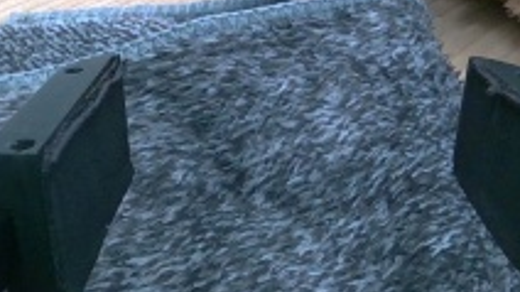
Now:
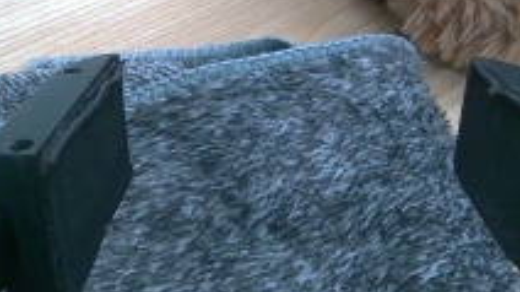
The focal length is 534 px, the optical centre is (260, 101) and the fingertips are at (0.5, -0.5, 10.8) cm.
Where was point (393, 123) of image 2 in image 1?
[403, 83]
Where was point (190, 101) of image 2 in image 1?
[180, 57]
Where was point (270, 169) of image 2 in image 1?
[268, 132]
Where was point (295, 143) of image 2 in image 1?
[295, 103]
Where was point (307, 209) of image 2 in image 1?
[308, 175]
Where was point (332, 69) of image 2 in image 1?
[336, 24]
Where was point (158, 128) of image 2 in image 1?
[146, 87]
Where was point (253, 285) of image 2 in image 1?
[249, 257]
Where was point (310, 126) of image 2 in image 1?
[312, 85]
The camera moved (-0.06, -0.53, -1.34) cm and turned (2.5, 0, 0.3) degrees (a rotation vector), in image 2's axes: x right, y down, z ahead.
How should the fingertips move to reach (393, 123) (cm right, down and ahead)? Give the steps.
Same point in image 1: (403, 83)
Lens distortion: small
Corrected for the turn = (403, 83) rotated by (-2.5, 0, -0.3) degrees = (403, 106)
Shift in y = 106 - 123 = -17 px
Pixels from centre = 106 - 101 = 5 px
Depth = (focal length * move down - pixels from centre * move ahead) / shift = (534 * (-0.53) - 5 * (-1.34)) / (-17) = (-283.02 - (-6.7)) / (-17) = -276.32 / (-17) = 16.3 cm
Right of the camera = (x - centre x) * depth / focal length = (393 - 260) * 16.3 / 534 = 4.1 cm
Down from the camera = (y - centre y) * depth / focal length = (123 - 101) * 16.3 / 534 = 0.7 cm
Offset = (right, down, depth) - fingertips = (4.1, 0.7, 16.3) - (0.5, -0.5, 10.8) = (3.6, 1.2, 5.5) cm
Would the fingertips close on that exact spot? no
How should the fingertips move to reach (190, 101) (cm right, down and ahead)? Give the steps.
Same point in image 1: (180, 57)
Lens distortion: small
Corrected for the turn = (180, 57) rotated by (-2.5, 0, -0.3) degrees = (180, 81)
Shift in y = 81 - 101 = -20 px
Pixels from centre = 81 - 101 = -20 px
Depth = (focal length * move down - pixels from centre * move ahead) / shift = (534 * (-0.53) - (-20) * (-1.34)) / (-20) = (-283.02 - 26.8) / (-20) = -309.82 / (-20) = 15.5 cm
Right of the camera = (x - centre x) * depth / focal length = (190 - 260) * 15.5 / 534 = -2.0 cm
Down from the camera = (y - centre y) * depth / focal length = (101 - 101) * 15.5 / 534 = 0.0 cm
Offset = (right, down, depth) - fingertips = (-2.0, 0.0, 15.5) - (0.5, -0.5, 10.8) = (-2.5, 0.5, 4.7) cm
Would the fingertips close on that exact spot? no
